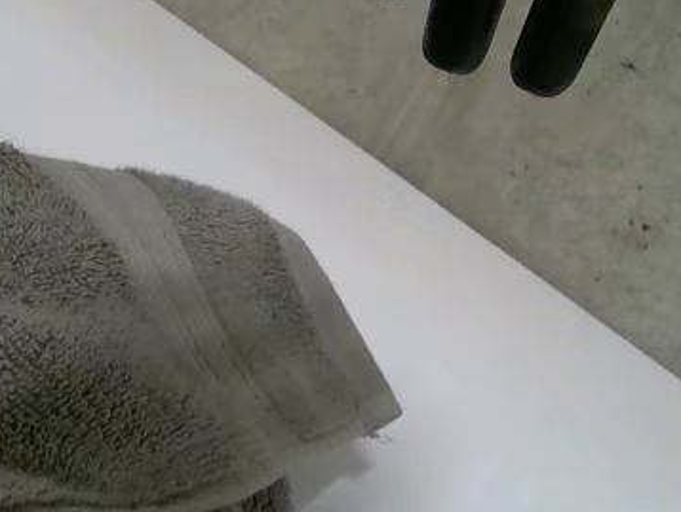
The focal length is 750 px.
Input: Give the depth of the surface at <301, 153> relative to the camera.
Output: 59.1 centimetres
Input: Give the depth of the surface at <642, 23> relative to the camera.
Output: 55.4 centimetres
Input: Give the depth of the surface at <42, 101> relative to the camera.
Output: 44.1 centimetres
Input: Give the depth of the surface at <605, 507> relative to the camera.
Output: 38.6 centimetres
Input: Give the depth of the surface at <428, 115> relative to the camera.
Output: 64.3 centimetres
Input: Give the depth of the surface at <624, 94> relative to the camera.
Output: 56.9 centimetres
